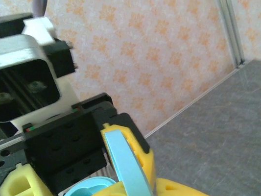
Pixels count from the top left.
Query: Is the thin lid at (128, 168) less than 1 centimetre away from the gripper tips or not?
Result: no
